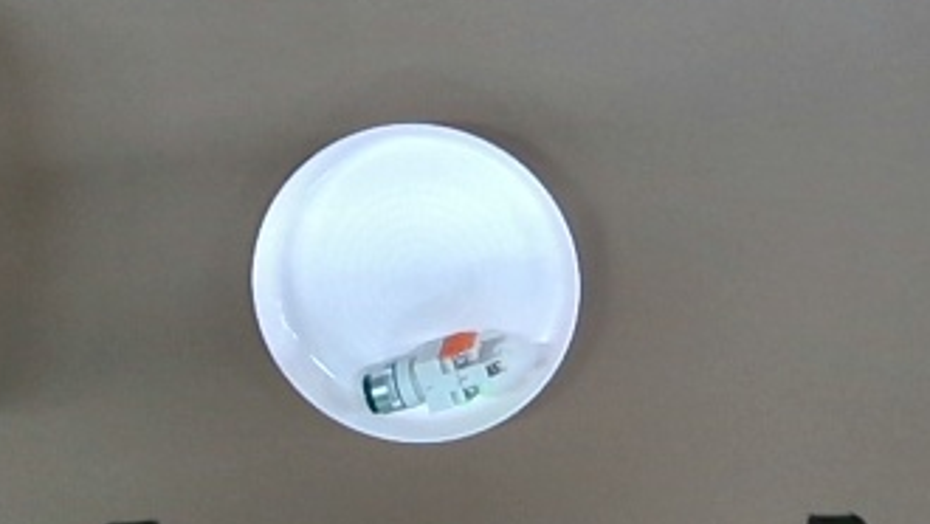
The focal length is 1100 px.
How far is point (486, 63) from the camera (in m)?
0.611
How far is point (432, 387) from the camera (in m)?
0.599
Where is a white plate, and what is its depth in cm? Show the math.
Position in the image: (412, 235)
Opposite edges: (302, 168), (531, 397)
Size in the image = √((531 - 302)² + (397 - 168)²) = 324 px
Real size ≈ 18.2 cm
Distance = focal length · real size / size in the image = 1100 · 18.2 / 324 = 61.8 cm
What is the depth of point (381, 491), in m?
0.648
